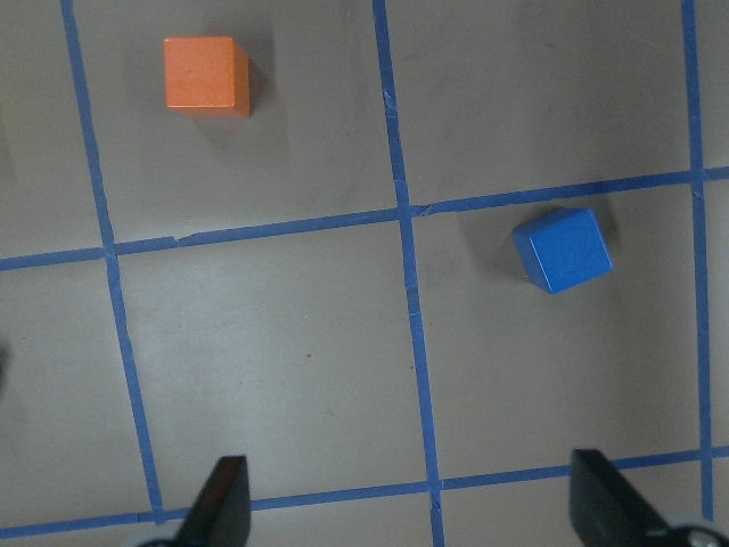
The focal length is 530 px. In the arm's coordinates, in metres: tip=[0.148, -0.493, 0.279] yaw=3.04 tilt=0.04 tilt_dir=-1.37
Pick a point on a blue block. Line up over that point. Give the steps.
Blue block: pixel (563, 250)
Where the gripper would land: (386, 318)
Gap right in the image ~ 0.128 m
Gap up in the image ~ 0.055 m
Image right, in the arm's axes = (cos(yaw), sin(yaw)) = (cos(3.04), sin(3.04)) = (-0.995, 0.101)
Image up, in the arm's axes = (-sin(yaw), cos(yaw)) = (-0.101, -0.995)
Move = gap right * image right + gap up * image up = 0.128 * (-0.995, 0.101) + 0.055 * (-0.101, -0.995) = (-0.133, -0.042) m
Target = tip + move = (0.148, -0.493) + (-0.133, -0.042) = (0.015, -0.535) m
Length of the move = sqrt((-0.133)**2 + (-0.042)**2) = 0.139 m
Already lined up (within 0.02 m)? 0.139 >= 0.02, so no
